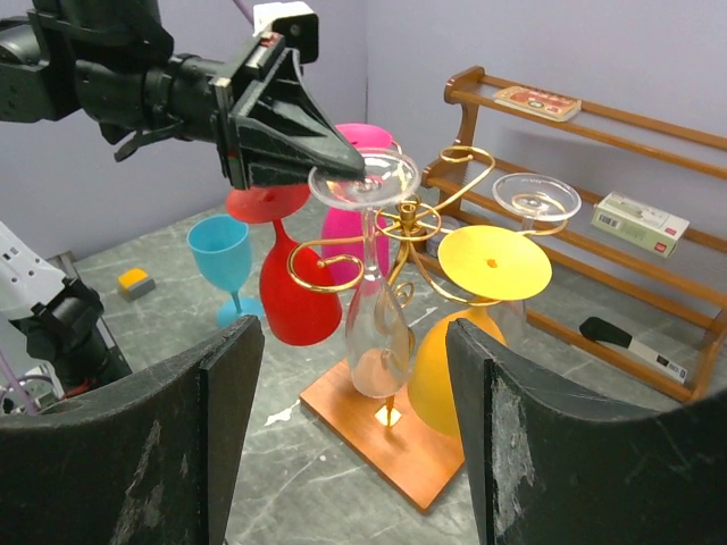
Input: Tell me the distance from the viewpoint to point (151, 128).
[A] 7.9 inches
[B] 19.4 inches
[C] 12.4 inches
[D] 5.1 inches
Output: [C] 12.4 inches
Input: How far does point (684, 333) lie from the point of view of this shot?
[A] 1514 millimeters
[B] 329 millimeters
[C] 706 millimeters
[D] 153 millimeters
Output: [C] 706 millimeters
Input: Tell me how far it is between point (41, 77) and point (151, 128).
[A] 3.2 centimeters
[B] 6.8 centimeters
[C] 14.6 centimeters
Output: [B] 6.8 centimeters
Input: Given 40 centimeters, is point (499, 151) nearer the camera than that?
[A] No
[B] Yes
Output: [A] No
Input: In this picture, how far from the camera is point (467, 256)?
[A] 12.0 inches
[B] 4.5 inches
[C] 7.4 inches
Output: [A] 12.0 inches
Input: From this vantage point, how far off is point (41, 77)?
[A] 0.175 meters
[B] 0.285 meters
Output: [B] 0.285 meters
